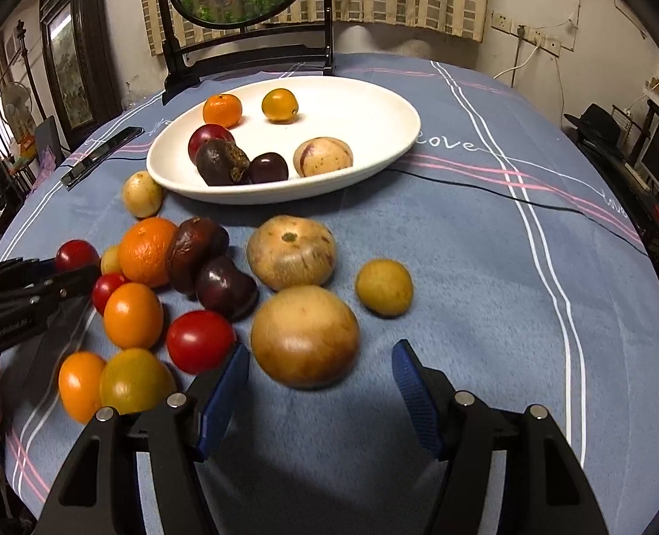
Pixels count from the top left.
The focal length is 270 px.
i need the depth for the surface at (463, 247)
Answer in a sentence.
The surface at (463, 247) lies at roughly 6.1 inches from the camera.
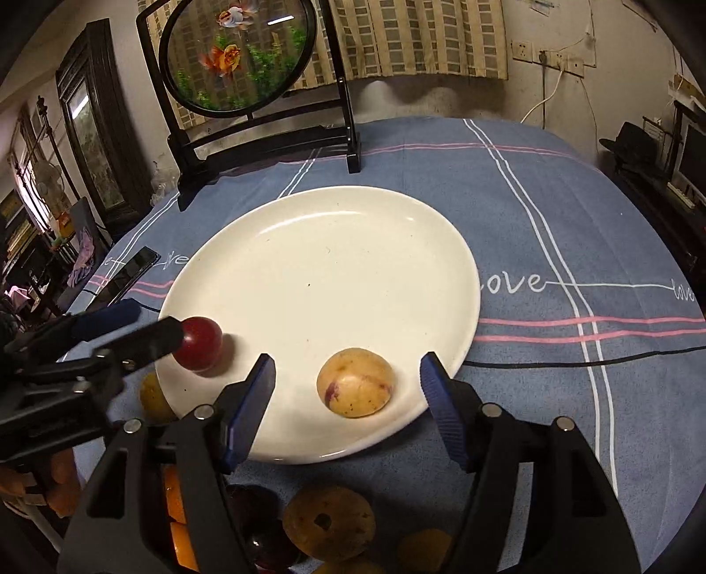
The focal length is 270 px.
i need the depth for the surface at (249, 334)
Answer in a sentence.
The surface at (249, 334) lies at roughly 7.9 inches from the camera.
